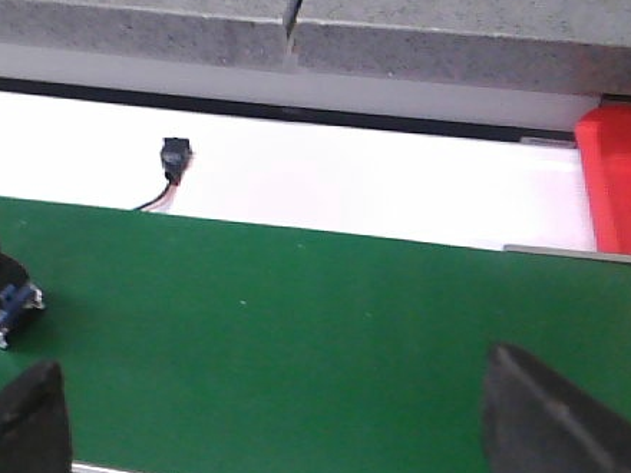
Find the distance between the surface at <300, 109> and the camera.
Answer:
56.2 centimeters
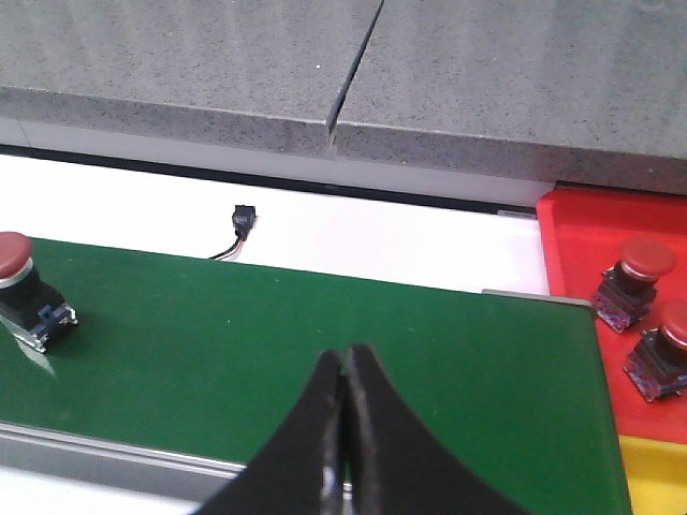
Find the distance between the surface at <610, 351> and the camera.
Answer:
42.3 centimeters
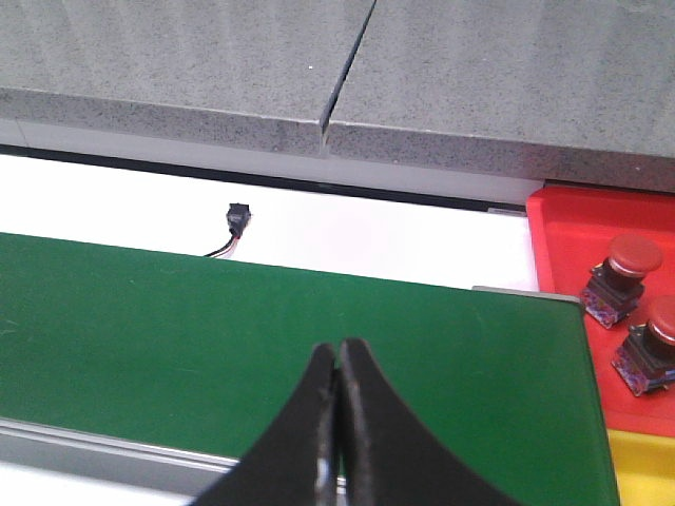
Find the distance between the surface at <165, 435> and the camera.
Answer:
30.4 centimeters
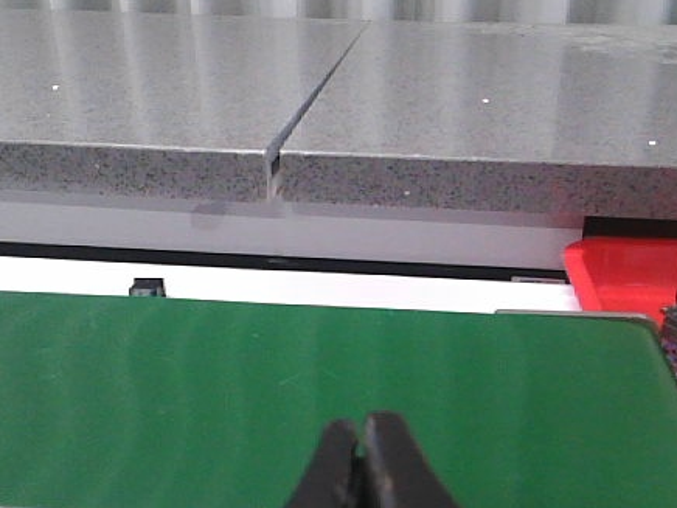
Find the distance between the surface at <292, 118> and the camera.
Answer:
60.6 centimeters
